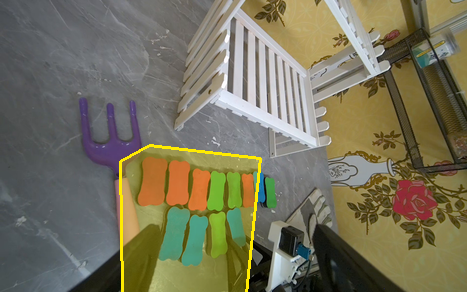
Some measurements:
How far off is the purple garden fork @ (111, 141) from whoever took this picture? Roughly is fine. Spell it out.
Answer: ten inches
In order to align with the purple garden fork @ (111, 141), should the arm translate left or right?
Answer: left
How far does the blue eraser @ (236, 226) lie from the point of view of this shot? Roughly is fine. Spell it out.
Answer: thirteen inches
